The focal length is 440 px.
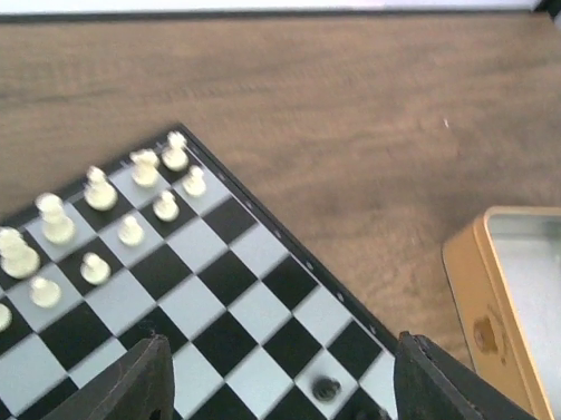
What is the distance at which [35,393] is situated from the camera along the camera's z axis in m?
0.242

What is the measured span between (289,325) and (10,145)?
0.815ft

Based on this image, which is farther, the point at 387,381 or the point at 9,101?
the point at 9,101

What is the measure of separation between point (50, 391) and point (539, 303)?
0.379m

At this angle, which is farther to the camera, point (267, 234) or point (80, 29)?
point (80, 29)

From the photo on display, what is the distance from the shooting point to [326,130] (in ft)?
1.367

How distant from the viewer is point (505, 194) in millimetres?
435

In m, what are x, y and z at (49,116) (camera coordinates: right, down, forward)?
(-0.186, -0.075, 0.349)

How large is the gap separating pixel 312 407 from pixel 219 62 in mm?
318

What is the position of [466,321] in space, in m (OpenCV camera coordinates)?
(0.148, 0.089, 0.346)

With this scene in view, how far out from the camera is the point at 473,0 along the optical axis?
63.0cm

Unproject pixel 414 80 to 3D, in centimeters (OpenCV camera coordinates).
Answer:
(15.1, -14.5, 48.8)

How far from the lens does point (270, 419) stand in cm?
26.6

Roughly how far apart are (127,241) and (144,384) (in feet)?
0.758

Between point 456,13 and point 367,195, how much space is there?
1.320 feet

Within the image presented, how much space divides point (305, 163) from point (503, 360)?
0.715 ft

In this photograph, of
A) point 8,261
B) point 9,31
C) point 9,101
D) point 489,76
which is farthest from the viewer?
point 489,76

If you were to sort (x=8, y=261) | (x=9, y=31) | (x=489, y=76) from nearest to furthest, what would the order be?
(x=8, y=261), (x=9, y=31), (x=489, y=76)

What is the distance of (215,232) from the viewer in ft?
1.044

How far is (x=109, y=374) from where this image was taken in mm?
75

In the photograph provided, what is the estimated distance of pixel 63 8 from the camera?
0.427 m

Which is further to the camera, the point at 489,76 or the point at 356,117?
the point at 489,76

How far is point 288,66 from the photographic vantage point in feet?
1.467
